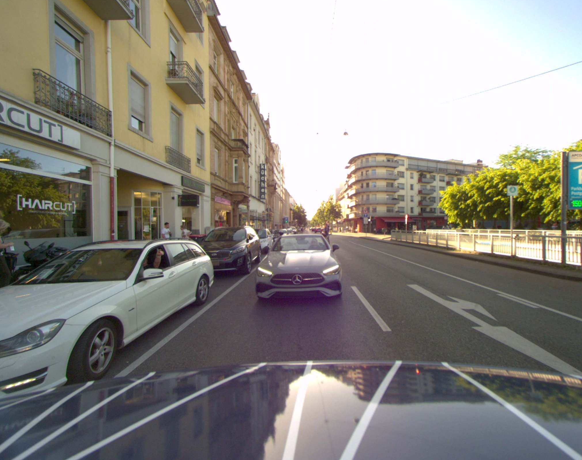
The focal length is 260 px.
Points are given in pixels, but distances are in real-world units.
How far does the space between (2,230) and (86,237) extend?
11.0ft

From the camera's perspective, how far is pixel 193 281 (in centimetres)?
528

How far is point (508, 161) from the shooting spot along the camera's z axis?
122 feet

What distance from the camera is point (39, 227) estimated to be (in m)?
10.7

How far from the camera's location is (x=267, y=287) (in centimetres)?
514

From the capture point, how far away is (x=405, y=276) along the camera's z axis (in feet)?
27.5

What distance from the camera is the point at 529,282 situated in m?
7.31

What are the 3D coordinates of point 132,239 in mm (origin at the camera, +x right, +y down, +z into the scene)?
(-7300, 451, 12819)

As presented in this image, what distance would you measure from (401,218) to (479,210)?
3379cm

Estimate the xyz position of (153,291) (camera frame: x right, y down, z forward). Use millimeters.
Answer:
(-1986, 905, 4018)

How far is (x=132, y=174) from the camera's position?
10599 millimetres

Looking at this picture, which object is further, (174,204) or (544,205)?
(544,205)

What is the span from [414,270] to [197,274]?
25.1 feet

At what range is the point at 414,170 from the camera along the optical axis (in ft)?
202

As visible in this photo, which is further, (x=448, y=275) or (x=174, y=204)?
(x=174, y=204)

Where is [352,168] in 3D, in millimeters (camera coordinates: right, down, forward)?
(15163, -14881, 62470)

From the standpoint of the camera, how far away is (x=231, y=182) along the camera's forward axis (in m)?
23.0

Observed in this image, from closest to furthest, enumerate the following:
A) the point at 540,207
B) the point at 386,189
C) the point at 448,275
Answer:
1. the point at 448,275
2. the point at 540,207
3. the point at 386,189

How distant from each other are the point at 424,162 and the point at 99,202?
224ft

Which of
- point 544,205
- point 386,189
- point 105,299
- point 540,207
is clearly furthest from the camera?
point 386,189

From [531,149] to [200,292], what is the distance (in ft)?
171

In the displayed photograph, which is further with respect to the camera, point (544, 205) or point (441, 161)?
point (441, 161)

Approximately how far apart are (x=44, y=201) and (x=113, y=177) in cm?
340
